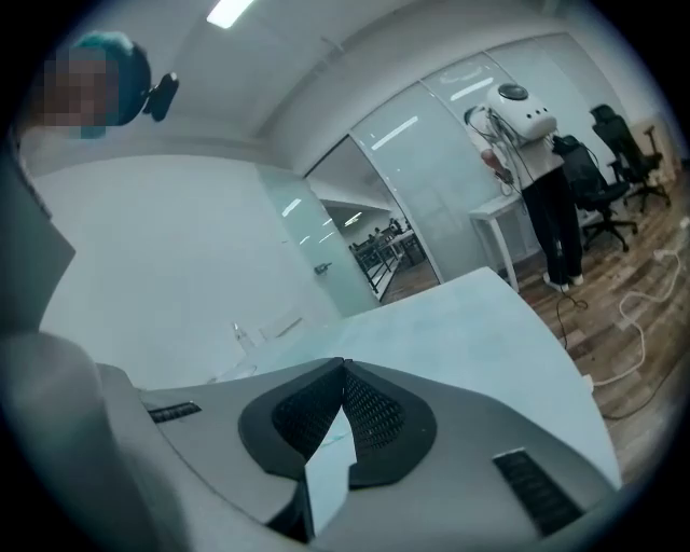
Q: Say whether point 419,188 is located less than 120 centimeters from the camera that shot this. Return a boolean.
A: False
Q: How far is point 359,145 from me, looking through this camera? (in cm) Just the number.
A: 160.8
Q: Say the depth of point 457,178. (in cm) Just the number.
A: 132.1
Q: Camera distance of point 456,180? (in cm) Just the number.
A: 133.3
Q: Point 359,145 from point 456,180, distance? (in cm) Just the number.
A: 114.4
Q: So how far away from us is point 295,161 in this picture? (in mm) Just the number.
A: 1990
